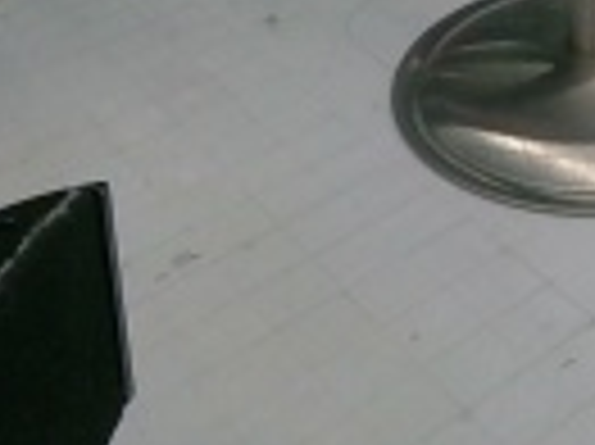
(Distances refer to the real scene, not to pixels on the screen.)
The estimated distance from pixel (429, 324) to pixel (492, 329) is 1.8 centimetres.
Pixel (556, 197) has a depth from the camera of 30.5 centimetres.
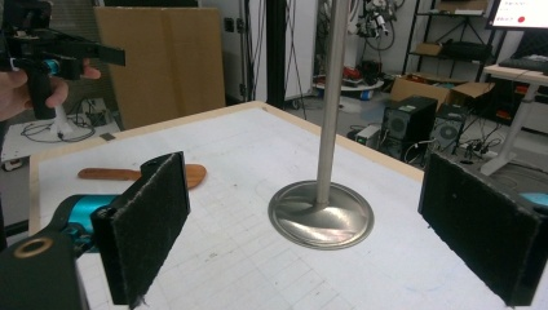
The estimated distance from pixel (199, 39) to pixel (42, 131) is 141.6 centimetres.
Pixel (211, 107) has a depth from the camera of 229.1 centimetres.
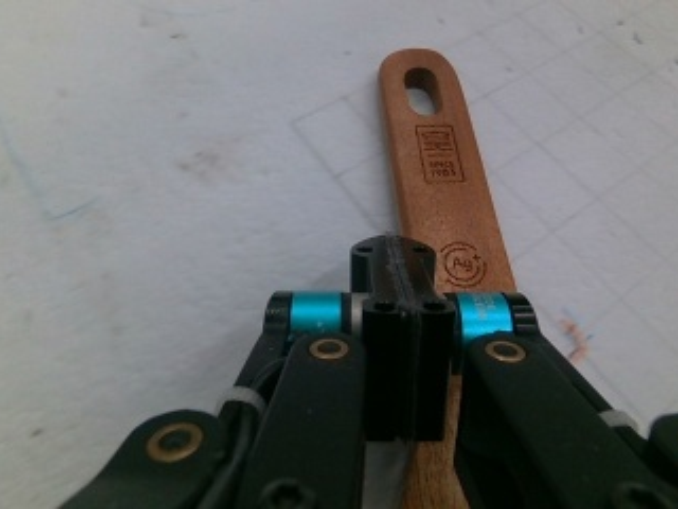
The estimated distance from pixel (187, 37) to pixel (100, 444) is 12.6 centimetres.
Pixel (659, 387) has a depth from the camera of 10.4 centimetres.
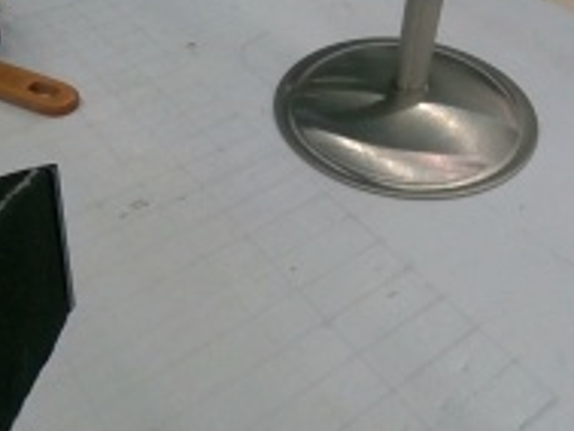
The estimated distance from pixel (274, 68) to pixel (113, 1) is 14.6 centimetres.
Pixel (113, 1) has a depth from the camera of 46.1 centimetres.
